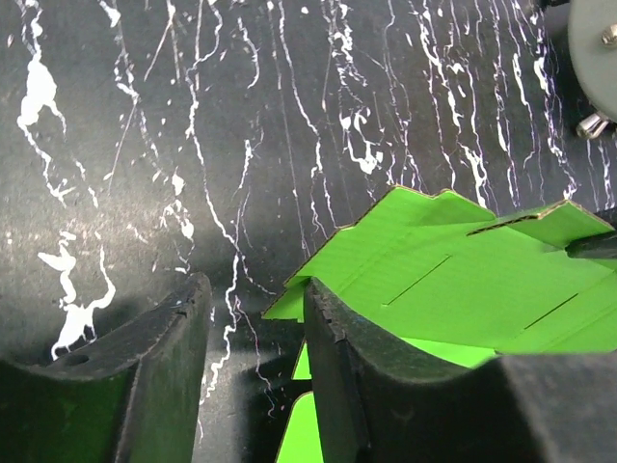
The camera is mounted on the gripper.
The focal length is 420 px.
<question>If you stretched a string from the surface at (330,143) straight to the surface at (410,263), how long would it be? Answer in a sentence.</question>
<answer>The estimated distance from the surface at (410,263) to the surface at (330,143) is 11.6 cm.</answer>
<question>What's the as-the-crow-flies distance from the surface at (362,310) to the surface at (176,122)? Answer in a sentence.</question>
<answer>As the crow flies, the surface at (362,310) to the surface at (176,122) is 12.2 cm.</answer>
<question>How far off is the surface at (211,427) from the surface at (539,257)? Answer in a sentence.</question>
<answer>The estimated distance from the surface at (211,427) to the surface at (539,257) is 16.2 cm.</answer>
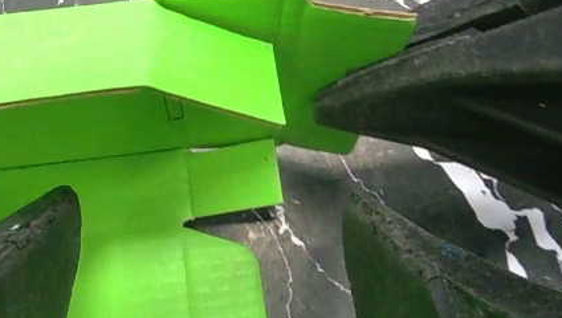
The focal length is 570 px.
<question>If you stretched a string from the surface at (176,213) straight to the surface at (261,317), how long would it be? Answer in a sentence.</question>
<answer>The estimated distance from the surface at (261,317) to the surface at (176,213) is 4.0 cm.</answer>
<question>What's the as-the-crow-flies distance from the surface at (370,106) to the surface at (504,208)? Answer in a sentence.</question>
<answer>As the crow flies, the surface at (370,106) to the surface at (504,208) is 8.5 cm.</answer>
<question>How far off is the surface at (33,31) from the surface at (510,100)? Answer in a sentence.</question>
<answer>The estimated distance from the surface at (33,31) to the surface at (510,100) is 9.2 cm.</answer>
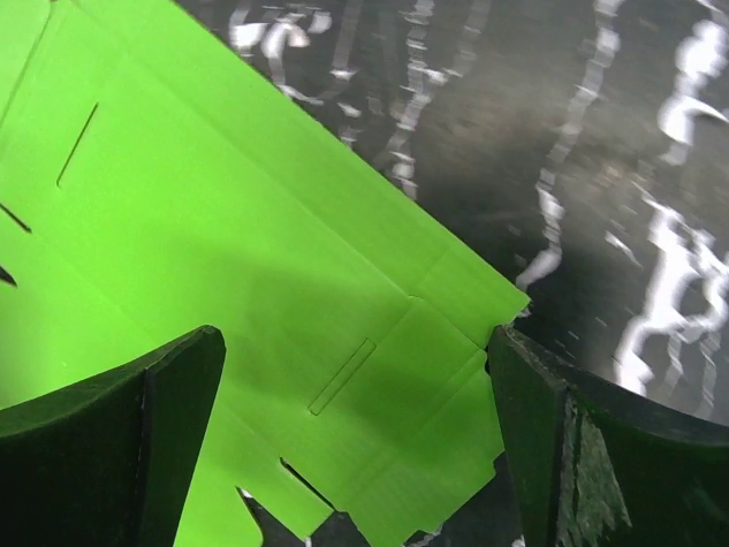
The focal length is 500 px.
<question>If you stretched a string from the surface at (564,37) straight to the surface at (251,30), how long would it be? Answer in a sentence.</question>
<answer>The estimated distance from the surface at (251,30) to the surface at (564,37) is 9.2 cm.</answer>
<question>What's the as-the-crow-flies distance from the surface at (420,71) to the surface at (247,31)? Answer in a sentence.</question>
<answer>As the crow flies, the surface at (420,71) to the surface at (247,31) is 5.7 cm.</answer>
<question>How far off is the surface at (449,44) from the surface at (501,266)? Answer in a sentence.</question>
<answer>The estimated distance from the surface at (449,44) to the surface at (501,266) is 6.5 cm.</answer>
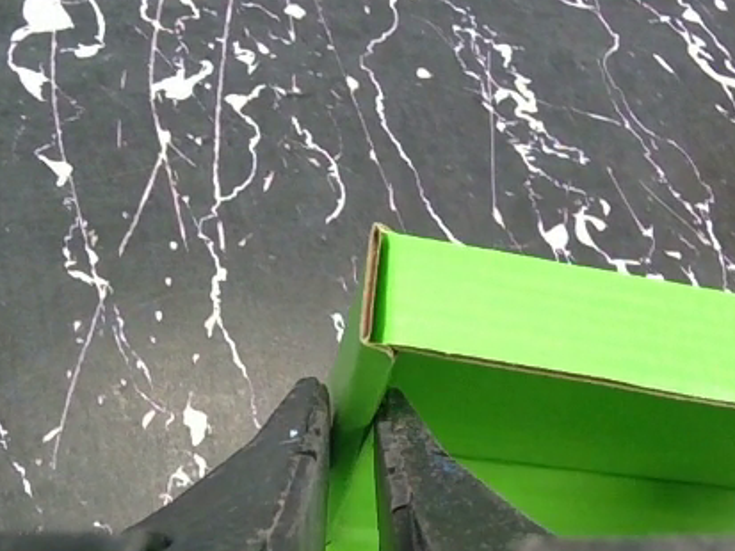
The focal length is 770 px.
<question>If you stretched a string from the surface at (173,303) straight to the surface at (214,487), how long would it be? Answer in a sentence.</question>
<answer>The estimated distance from the surface at (214,487) to the surface at (173,303) is 11.0 cm.</answer>
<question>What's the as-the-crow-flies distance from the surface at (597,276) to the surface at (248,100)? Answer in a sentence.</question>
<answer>As the crow flies, the surface at (597,276) to the surface at (248,100) is 14.3 cm.</answer>
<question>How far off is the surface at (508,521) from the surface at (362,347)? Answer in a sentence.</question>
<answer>The estimated distance from the surface at (508,521) to the surface at (362,347) is 4.3 cm.</answer>
